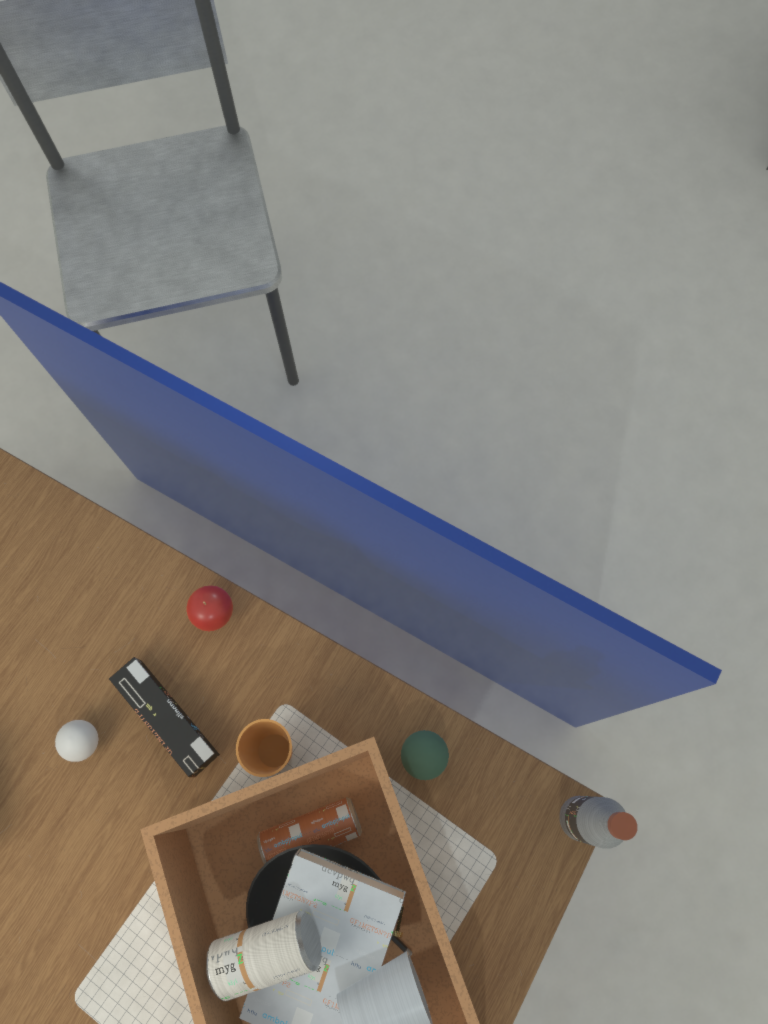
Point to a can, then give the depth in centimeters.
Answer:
(312, 829), 112.1 centimeters

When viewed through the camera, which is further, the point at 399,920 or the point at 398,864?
the point at 398,864

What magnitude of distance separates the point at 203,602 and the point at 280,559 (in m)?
0.788

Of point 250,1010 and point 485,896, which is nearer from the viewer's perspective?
point 250,1010

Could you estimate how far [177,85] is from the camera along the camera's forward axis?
2.439 meters

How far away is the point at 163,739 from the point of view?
1.173 m

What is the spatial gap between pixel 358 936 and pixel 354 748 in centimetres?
21.9

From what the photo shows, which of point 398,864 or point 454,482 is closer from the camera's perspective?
point 398,864

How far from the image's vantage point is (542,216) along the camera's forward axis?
2291mm

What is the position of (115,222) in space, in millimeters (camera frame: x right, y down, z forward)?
(-556, -600, 1753)

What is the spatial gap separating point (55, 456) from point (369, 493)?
1237 mm

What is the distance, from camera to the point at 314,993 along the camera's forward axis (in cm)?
101.6

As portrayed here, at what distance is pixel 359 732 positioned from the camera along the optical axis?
1.214 meters

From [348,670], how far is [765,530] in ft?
4.092

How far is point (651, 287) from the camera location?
2.221 m

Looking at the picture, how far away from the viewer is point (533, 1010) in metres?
1.710

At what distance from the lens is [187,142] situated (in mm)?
1813

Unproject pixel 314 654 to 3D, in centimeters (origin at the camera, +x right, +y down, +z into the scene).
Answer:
(-10.3, 21.0, 124.9)
